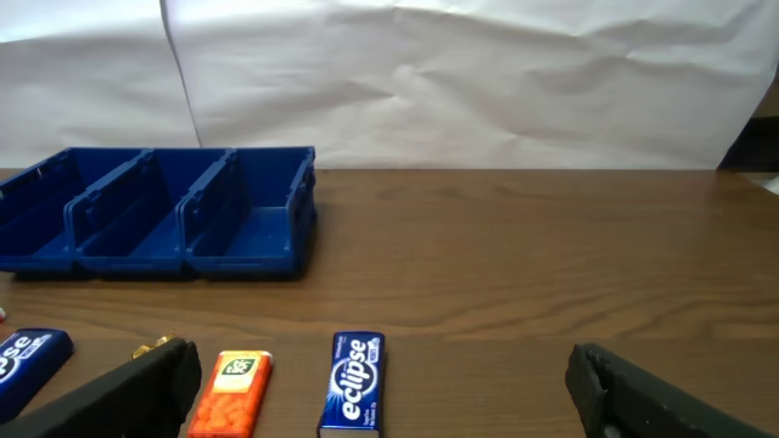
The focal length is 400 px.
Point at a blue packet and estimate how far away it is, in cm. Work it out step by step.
Location: (356, 388)
Edges: (329, 384), (383, 385)
Span in the image = √((383 − 329)² + (385 − 384)²) = 54 px
Physical span ≈ 3.5 cm
Depth = focal length × physical span ÷ span in the image = 400 × 3.5 ÷ 54 = 25.9 cm
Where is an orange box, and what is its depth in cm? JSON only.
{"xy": [228, 406], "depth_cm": 25.4}
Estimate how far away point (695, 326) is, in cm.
33.4
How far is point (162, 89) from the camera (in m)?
0.554
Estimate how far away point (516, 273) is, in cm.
39.8
